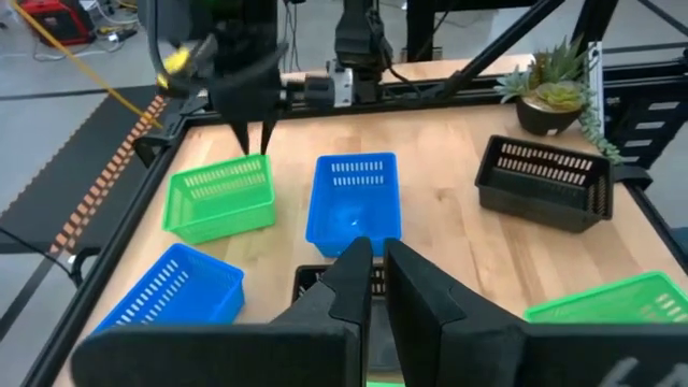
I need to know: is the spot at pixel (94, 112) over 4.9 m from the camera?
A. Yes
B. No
B. No
